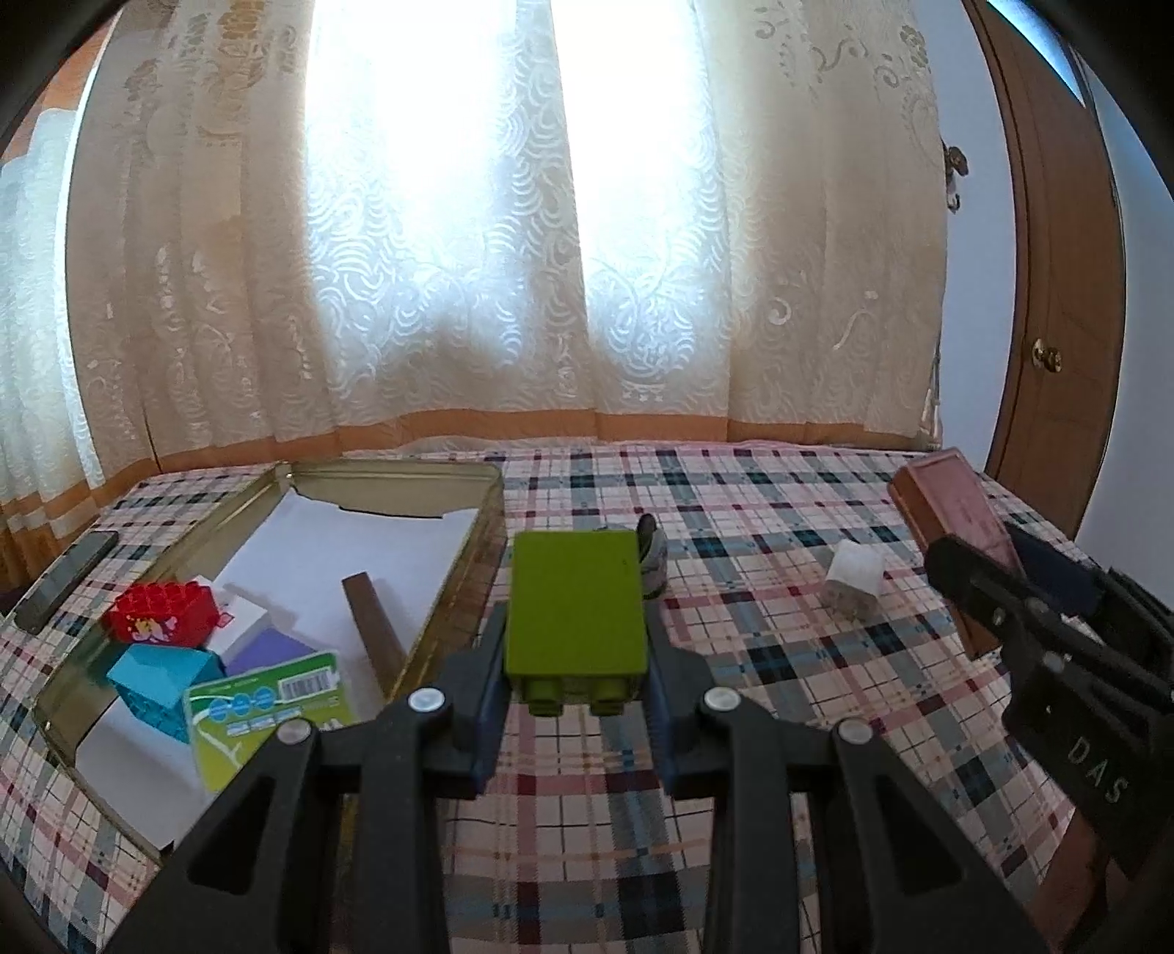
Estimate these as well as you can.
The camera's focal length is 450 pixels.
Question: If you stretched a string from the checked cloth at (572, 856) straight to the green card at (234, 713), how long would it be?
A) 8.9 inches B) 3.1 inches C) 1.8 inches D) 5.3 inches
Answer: D

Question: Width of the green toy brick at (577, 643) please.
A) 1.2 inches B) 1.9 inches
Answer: A

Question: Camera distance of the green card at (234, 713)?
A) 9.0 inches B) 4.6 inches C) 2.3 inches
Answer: B

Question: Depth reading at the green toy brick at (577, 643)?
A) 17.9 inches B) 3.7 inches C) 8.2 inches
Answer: B

